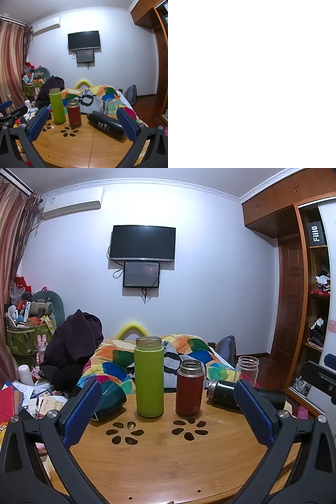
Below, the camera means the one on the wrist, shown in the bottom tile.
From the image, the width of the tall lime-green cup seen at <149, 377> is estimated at six centimetres.
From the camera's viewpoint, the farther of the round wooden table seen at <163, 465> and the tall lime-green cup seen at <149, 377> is the tall lime-green cup.
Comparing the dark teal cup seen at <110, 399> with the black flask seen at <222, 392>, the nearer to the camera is the dark teal cup.
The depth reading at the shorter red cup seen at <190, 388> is thirty-two centimetres.
